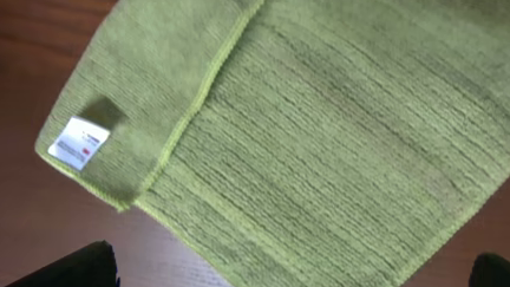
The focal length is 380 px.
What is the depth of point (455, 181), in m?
0.210
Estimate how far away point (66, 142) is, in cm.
22.1
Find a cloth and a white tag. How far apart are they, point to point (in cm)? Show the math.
Cloth: at (327, 80), depth ~ 21.3 cm
White tag: at (84, 135), depth ~ 22.1 cm
Offset in the image plane ~ 14.3 cm
Depth offset = 22.1 - 21.3 = 0.8 cm
Straight-line distance = sqrt(offset in the image plane**2 + depth offset**2) = sqrt(14.3**2 + 0.8**2) = 14.3 cm
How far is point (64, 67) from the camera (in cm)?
24.0
